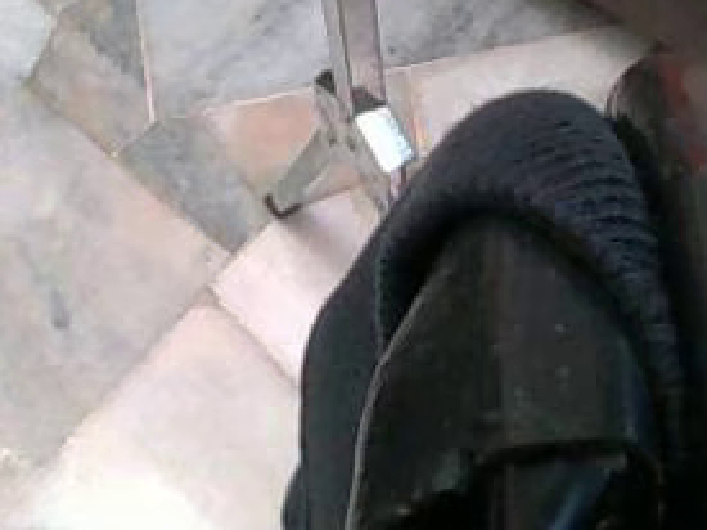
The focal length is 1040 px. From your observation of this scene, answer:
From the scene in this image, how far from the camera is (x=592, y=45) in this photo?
1003 mm

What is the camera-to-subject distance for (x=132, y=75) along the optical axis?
1043mm

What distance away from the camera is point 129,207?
958 millimetres

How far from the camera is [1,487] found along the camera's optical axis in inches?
32.72

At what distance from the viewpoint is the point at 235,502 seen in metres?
0.80

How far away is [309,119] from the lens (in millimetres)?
988

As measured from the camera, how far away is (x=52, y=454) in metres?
0.84

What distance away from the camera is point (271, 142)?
3.215ft

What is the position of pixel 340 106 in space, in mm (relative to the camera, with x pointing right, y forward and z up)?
(-6, 554, 85)

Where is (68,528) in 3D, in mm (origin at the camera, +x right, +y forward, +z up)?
(-205, 807, -190)

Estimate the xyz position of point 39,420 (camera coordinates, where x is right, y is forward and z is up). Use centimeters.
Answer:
(-24.0, 85.6, -11.8)

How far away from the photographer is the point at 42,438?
848 mm

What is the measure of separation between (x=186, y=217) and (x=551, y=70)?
37.0cm

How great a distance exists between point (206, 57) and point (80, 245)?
0.23m
